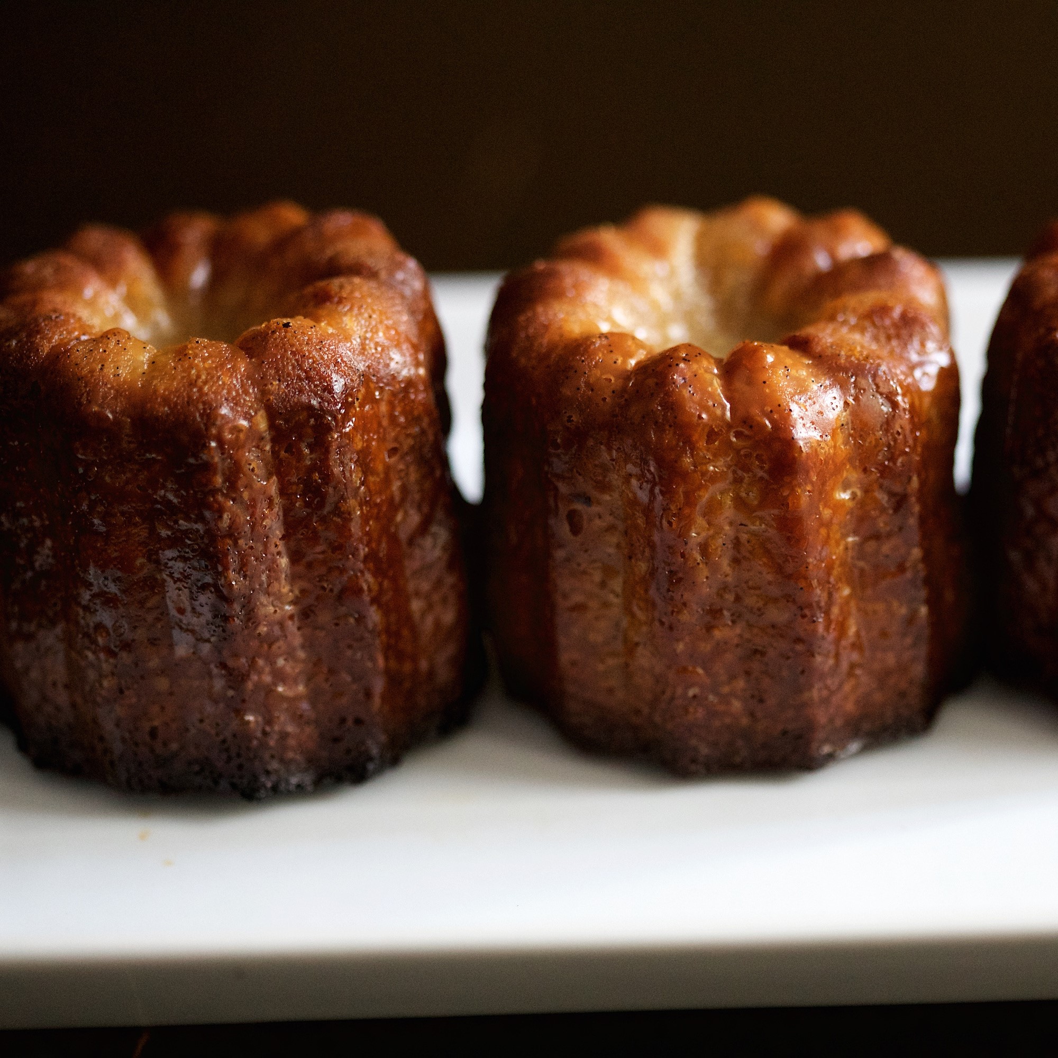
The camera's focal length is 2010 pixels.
[INFO] breadth of the golden brown pastry at (724, 485): 0.050 meters
[INFO] range to the golden brown pastry at (724, 485): 0.209 meters
